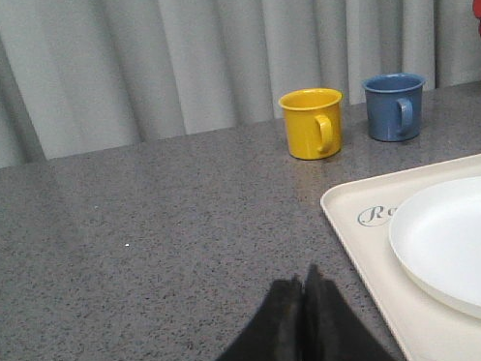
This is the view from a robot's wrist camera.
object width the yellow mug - 7cm.
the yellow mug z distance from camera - 56cm.
